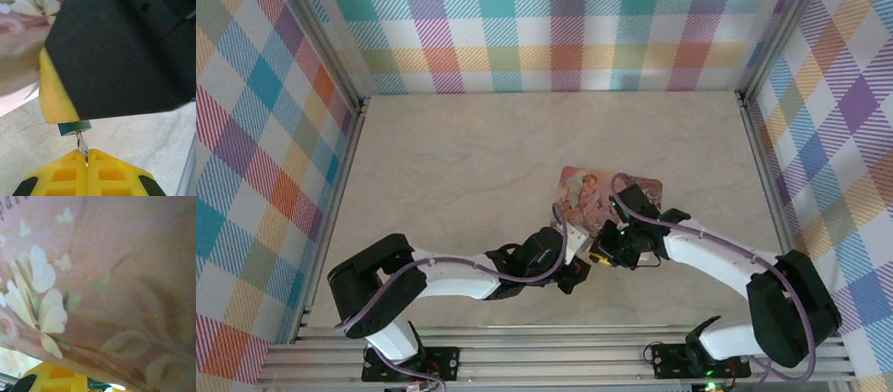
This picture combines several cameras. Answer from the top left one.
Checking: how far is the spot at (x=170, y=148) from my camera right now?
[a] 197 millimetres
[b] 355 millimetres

[a] 197 millimetres

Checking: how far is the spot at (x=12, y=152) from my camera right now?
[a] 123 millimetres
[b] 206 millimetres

[a] 123 millimetres

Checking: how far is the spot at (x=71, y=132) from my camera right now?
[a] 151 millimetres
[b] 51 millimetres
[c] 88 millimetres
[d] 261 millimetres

[c] 88 millimetres

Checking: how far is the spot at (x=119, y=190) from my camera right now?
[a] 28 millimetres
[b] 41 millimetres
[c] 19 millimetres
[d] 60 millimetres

[d] 60 millimetres

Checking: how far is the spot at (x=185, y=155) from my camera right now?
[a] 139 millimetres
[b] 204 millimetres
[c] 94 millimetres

[b] 204 millimetres

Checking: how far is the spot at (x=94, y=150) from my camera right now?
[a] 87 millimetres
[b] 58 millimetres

[a] 87 millimetres

